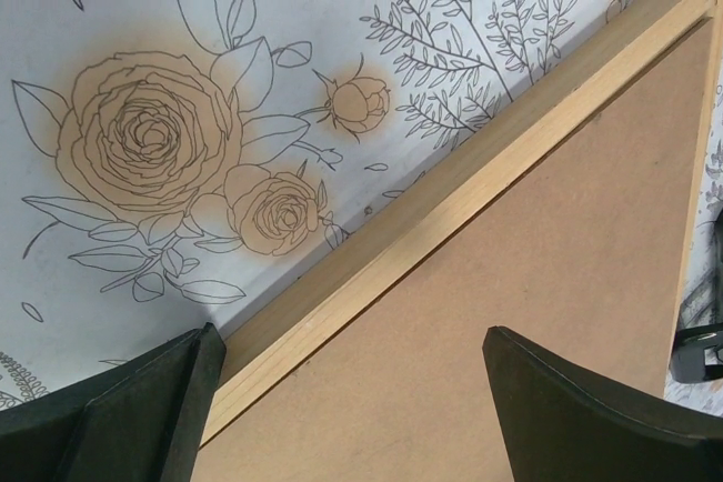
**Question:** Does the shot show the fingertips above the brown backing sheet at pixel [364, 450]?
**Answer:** yes

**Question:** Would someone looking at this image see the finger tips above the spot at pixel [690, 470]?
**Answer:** yes

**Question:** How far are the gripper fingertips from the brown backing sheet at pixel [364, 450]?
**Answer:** about 8.9 centimeters

